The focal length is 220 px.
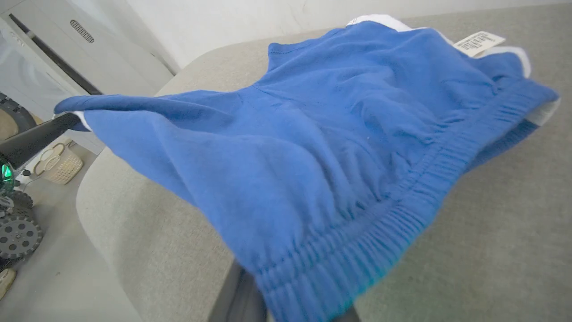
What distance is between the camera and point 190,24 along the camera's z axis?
754 millimetres

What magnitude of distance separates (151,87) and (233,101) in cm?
101.0

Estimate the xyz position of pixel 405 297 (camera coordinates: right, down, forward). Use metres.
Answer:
(0.069, 0.078, 0.123)

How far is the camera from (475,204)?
0.426ft

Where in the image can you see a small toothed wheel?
(18, 235)

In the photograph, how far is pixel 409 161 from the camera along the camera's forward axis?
13.6 centimetres

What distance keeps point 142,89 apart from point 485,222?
122.7 cm

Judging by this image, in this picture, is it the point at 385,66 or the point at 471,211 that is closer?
the point at 471,211

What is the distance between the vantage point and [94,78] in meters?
0.848

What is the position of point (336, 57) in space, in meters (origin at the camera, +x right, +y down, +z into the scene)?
(0.059, -0.120, 0.256)

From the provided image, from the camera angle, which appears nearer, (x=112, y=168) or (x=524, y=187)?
(x=524, y=187)

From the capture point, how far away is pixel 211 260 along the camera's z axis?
19.4 cm

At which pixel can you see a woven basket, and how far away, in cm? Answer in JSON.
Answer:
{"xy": [58, 163], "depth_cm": 145.0}

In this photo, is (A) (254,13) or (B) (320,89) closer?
(B) (320,89)

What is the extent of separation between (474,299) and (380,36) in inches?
10.15

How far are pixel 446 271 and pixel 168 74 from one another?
4.236 feet

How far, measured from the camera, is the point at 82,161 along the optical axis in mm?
1536

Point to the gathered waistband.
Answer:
(401, 214)

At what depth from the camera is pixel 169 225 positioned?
0.788 ft

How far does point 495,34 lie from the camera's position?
214 mm
